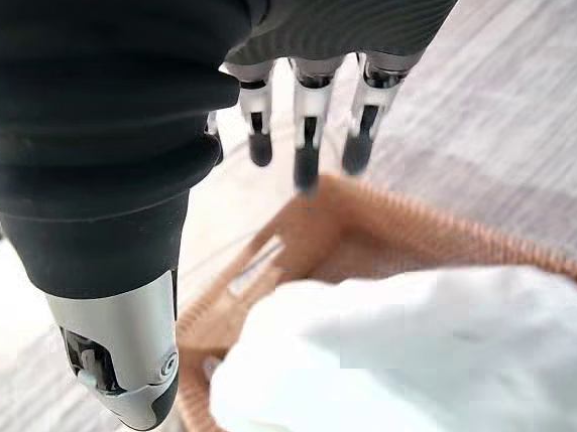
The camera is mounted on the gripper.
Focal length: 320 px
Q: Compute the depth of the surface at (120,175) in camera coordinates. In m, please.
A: About 0.063 m from the camera.
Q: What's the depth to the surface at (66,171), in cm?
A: Depth: 5.9 cm.
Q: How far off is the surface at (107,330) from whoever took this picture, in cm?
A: The surface at (107,330) sits about 8.5 cm away.
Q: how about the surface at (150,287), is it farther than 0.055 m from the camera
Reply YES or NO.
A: YES.
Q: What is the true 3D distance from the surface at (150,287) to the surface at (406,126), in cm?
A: The distance is about 57.1 cm.
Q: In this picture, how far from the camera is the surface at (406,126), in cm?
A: Depth: 57.7 cm.
